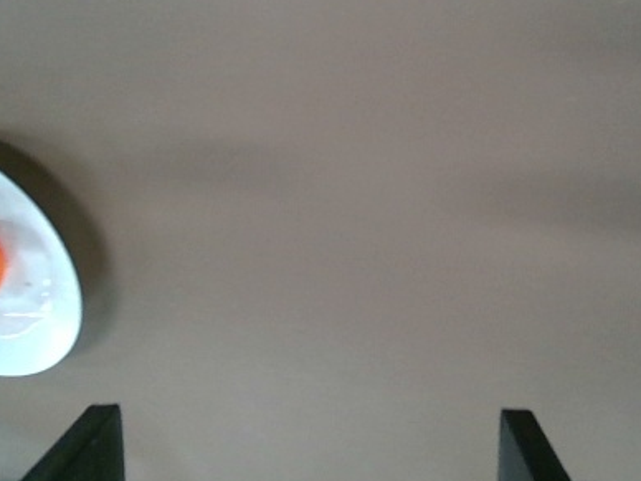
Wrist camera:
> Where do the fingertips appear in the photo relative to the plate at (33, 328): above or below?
below
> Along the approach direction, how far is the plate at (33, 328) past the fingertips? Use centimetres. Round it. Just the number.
36
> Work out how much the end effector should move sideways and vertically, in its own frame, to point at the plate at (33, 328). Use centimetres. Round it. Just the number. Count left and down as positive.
(+26, +10)
